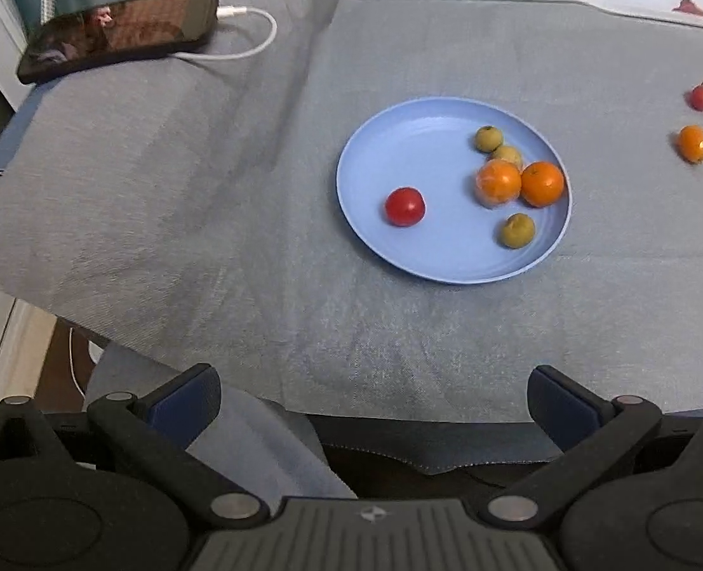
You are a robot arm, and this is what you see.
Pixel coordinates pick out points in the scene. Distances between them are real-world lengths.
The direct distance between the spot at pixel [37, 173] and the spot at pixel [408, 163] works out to 0.293 metres.
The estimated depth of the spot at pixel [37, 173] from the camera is 0.229 metres.
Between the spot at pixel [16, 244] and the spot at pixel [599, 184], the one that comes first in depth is the spot at pixel [16, 244].
